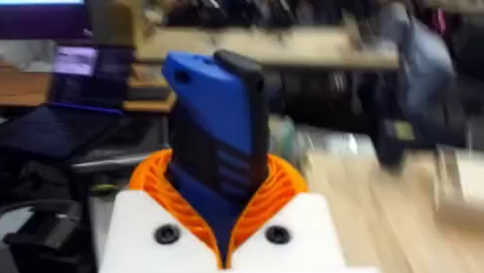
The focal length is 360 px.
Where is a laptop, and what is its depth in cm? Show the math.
Position in the image: (80, 115)
Opposite edges: (32, 154), (123, 46)
Span in the image = √((123 - 32)² + (154 - 46)²) = 141 px
Physical span ≈ 39.8 cm
Depth = focal length × physical span / span in the image = 360 × 39.8 / 141 = 101.6 cm
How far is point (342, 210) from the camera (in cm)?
70.7
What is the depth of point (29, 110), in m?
1.470
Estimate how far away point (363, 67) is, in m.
2.231
